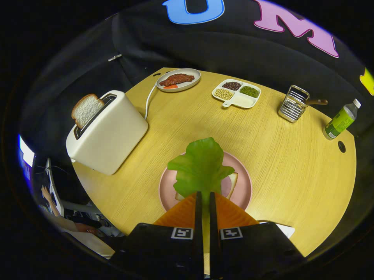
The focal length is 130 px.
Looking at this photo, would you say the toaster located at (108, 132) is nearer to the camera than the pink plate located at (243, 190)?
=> no
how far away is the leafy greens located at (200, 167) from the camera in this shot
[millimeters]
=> 169mm
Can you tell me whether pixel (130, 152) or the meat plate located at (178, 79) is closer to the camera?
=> pixel (130, 152)
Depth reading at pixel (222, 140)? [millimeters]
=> 327mm
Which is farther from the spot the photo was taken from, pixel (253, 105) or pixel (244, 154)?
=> pixel (253, 105)
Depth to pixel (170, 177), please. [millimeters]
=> 272mm
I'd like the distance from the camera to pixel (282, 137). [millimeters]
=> 286mm
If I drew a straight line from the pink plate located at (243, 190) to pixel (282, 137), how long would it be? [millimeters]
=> 209mm
